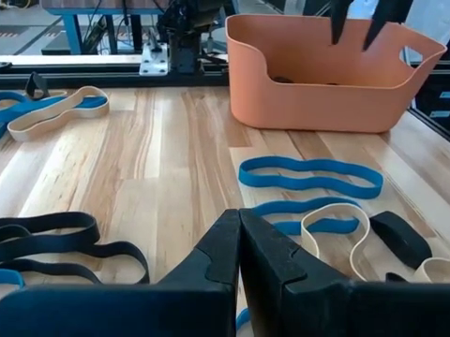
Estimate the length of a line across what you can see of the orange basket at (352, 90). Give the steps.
Actual span: about 25.3 cm
Opposite edges: (230, 70), (425, 78)
Apparent span = sqrt((425 - 230)^2 + (78 - 70)^2) = 195 px
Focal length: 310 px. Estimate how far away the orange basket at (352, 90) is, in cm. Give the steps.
Depth = focal length * actual span / apparent span = 310 * 25.3 / 195 = 40.2 cm
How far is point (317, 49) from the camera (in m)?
0.523
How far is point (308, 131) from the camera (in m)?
0.436
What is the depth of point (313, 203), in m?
0.304
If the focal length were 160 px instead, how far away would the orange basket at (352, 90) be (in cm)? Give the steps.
Depth = focal length * actual span / apparent span = 160 * 25.3 / 195 = 20.8 cm
